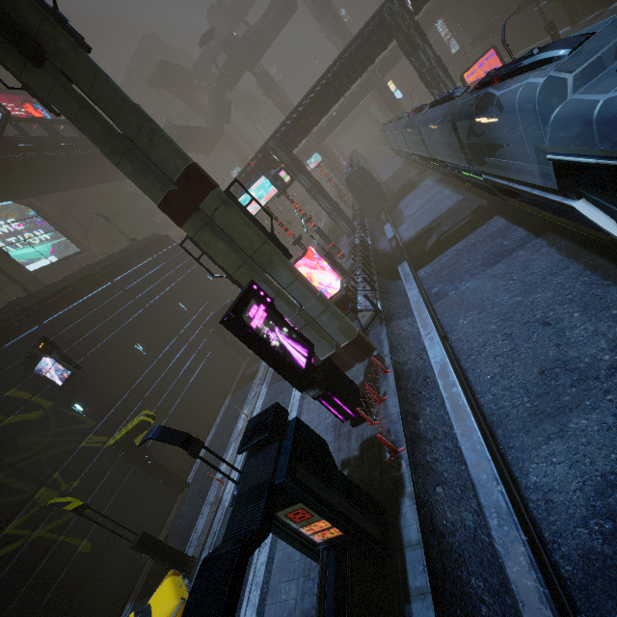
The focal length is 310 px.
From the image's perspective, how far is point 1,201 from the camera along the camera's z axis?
25.4 meters

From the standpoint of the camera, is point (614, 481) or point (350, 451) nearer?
point (614, 481)

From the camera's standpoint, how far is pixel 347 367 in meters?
13.9

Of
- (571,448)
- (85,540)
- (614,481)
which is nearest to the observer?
(614,481)

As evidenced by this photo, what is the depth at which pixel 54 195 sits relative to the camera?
123 feet

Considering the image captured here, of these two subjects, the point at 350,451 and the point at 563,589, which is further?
the point at 350,451

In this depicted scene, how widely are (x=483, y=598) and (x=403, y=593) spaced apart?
151cm

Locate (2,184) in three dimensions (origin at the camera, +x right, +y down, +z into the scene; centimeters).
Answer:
(-2384, -965, 2403)

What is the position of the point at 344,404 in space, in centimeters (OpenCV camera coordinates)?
(120, 318, 1024)

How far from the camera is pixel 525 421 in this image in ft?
26.4

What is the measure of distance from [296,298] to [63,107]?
1014cm

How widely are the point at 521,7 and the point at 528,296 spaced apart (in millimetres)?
33597

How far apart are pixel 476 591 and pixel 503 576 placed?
33.0 inches

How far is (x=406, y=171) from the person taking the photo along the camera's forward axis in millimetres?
42000

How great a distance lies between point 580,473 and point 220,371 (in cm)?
2304

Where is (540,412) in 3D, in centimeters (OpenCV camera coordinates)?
(598, 267, 796)

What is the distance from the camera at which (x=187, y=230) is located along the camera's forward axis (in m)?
11.7

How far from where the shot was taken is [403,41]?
26.3 metres

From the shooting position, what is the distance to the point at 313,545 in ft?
24.0

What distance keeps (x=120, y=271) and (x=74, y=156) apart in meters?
13.6

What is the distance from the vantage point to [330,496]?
674cm

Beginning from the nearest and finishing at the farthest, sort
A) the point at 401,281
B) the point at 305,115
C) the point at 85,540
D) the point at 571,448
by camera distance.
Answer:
1. the point at 571,448
2. the point at 85,540
3. the point at 401,281
4. the point at 305,115

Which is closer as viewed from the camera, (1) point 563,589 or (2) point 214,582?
(2) point 214,582
